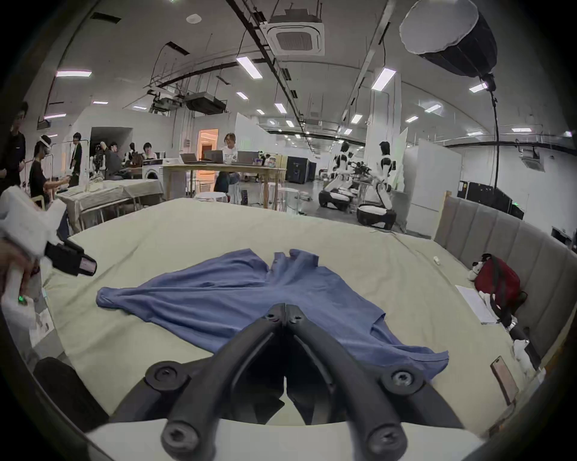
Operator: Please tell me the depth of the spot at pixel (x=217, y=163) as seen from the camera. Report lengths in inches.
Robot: 84.1 in.
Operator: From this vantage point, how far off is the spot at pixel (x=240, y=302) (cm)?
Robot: 32.9 cm.
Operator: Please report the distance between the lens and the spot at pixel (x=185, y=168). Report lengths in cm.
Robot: 194.3 cm.
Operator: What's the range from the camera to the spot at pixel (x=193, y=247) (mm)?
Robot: 524 mm.
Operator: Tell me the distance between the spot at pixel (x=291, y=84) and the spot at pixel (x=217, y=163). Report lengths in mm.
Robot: 6970 mm.
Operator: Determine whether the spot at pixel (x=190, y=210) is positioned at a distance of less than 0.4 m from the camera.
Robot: No.
